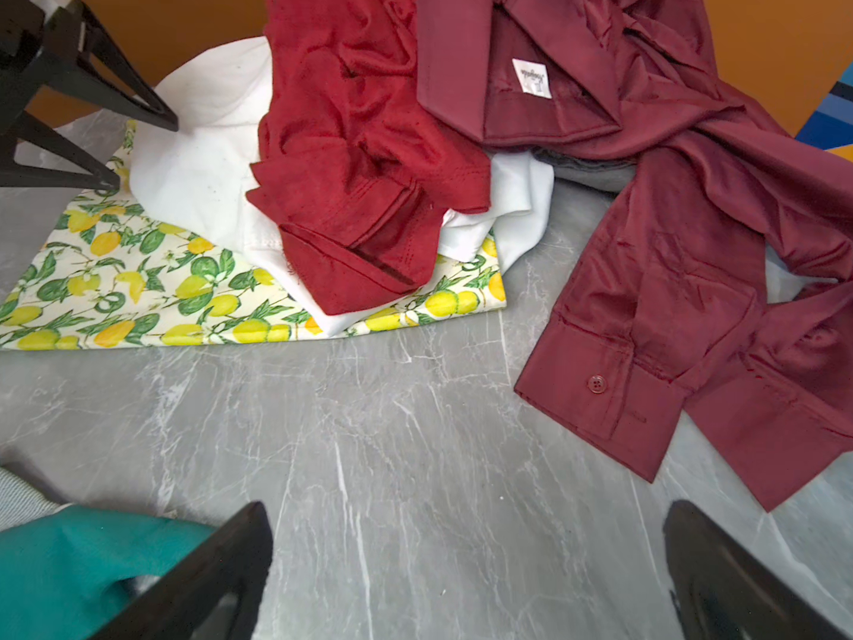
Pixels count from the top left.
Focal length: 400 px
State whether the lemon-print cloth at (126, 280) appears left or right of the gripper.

Easy: left.

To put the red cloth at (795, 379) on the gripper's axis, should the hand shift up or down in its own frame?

In the gripper's frame, the vertical direction toward the red cloth at (795, 379) is down.

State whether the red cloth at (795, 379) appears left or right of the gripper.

Easy: right.

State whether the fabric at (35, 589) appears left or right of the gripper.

Easy: left.

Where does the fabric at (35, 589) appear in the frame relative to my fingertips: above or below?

In the frame, the fabric at (35, 589) is below the fingertips.

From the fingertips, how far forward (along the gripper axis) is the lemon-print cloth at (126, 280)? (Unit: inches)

Estimated 8.3 inches.

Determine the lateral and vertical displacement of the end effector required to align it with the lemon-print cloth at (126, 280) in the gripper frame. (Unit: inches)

You'd move 9.9 inches to the left and 1.5 inches down.

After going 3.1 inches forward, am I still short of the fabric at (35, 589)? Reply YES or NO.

NO

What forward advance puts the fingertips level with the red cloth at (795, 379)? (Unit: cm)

14.9 centimeters.

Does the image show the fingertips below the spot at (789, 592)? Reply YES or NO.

NO.

